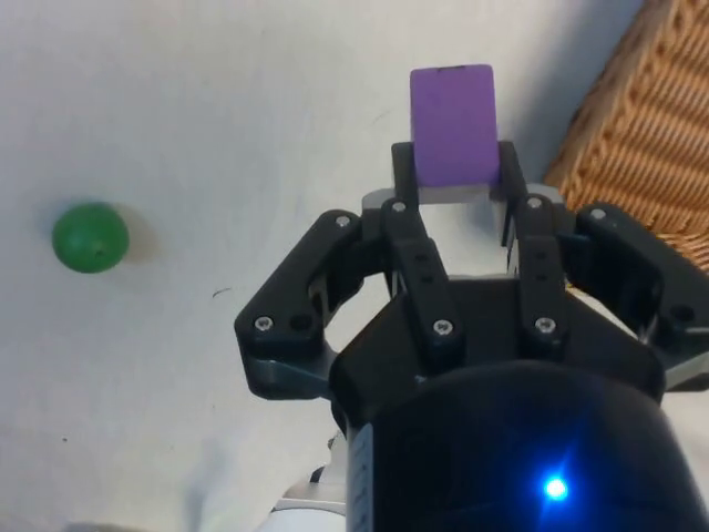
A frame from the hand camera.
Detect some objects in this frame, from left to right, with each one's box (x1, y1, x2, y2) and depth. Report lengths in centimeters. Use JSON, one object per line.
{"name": "green ball", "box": [52, 203, 130, 273], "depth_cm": 40.7}
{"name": "brown wicker basket", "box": [545, 0, 709, 273], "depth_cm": 41.1}

